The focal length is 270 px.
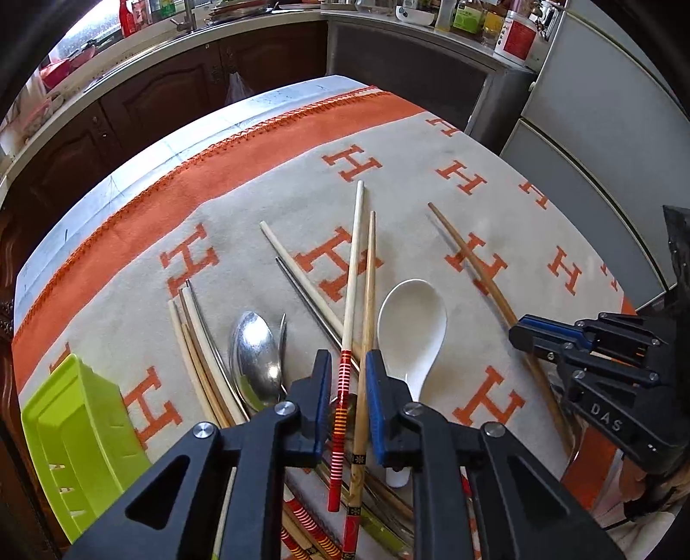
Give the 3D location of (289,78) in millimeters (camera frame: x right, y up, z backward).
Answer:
(-184, 729, -670)

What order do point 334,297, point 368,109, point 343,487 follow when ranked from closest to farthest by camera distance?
point 343,487
point 334,297
point 368,109

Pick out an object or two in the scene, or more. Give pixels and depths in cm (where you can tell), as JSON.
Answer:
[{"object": "white ceramic spoon", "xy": [411, 327], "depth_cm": 15.1}, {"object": "lime-green plastic tray", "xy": [73, 439]}, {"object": "metal spoon", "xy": [255, 357], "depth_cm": 14.5}]

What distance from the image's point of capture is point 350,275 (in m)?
0.176

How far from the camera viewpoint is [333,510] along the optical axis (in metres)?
0.099

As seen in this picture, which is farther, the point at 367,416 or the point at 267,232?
the point at 267,232

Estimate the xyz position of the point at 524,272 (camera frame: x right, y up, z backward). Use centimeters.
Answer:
(16.0, 1.8, -19.5)

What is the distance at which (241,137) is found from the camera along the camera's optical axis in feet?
0.809

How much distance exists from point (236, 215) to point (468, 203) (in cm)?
21.0

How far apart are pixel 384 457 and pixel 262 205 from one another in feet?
0.657

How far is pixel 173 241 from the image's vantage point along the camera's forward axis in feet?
0.604

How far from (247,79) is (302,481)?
0.935m

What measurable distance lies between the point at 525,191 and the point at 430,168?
0.130 m

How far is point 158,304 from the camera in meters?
0.161

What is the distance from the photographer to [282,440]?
64 mm

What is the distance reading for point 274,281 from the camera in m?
0.176

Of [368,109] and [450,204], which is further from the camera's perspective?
[368,109]

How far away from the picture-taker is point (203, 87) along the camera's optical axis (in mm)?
514
